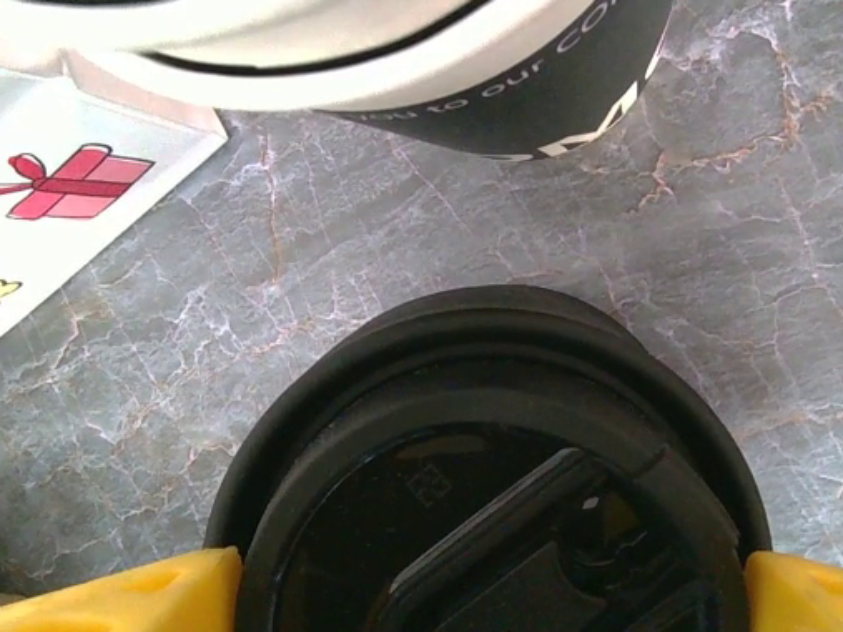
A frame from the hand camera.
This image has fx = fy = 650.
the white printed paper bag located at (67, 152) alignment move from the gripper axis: 4 inches to the left, then 2 inches up
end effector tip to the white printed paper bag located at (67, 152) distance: 6 inches
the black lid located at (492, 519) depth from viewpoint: 3 inches
